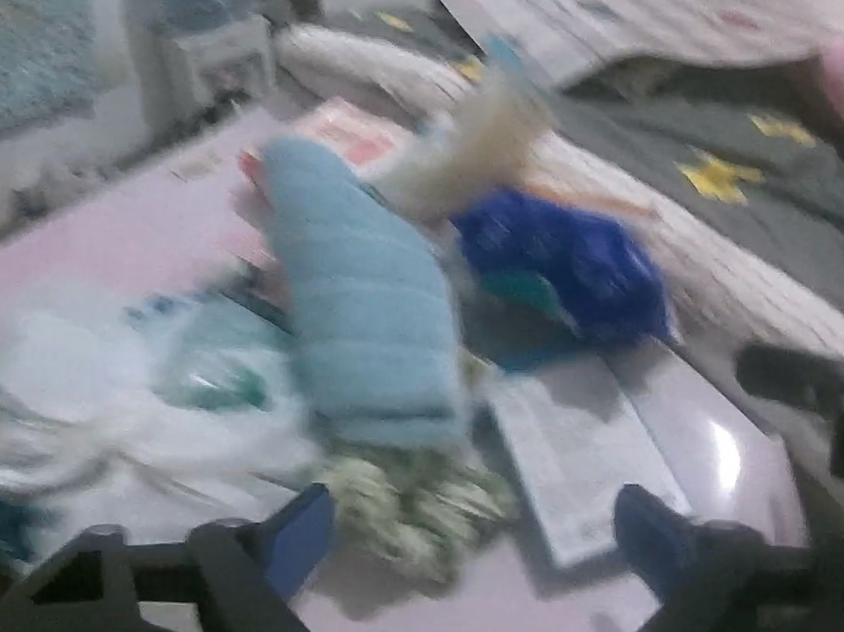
Given the green-white knitted cloth at pixel (413, 505) and the blue bag at pixel (563, 262), return the one farther from the camera. Tell me briefly.
The blue bag is further.
Compare the depth of the folded light blue towel at pixel (366, 309) and the tied white plastic bag at pixel (130, 403). Which is farther? Tell me briefly.
The folded light blue towel is farther.
Work out how far the blue bag at pixel (563, 262) is from the folded light blue towel at pixel (366, 309). Tell me briefly.
Best guess: 10.3 cm.
How much length does the blue bag at pixel (563, 262) have? Tell me briefly.
About 12.3 cm, I think.
From the tied white plastic bag at pixel (130, 403), how far is the green-white knitted cloth at pixel (413, 505)? Tell me briefly.
Straight line: 13.0 cm.
